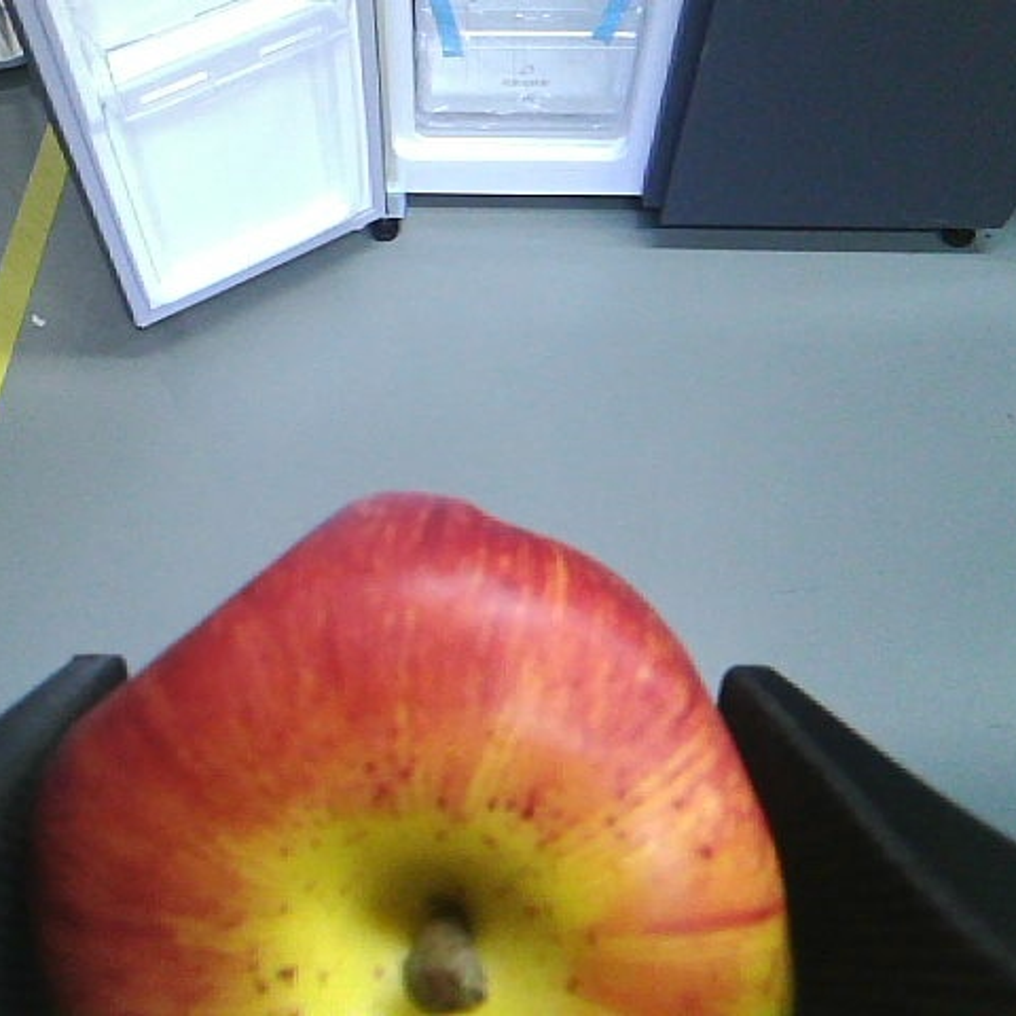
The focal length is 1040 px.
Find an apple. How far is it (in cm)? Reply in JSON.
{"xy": [434, 777], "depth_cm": 8.8}
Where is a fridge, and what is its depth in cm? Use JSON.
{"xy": [242, 132], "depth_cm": 121.3}
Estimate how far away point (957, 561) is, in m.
1.21
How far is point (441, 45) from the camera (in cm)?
134.8
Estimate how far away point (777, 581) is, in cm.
119.9
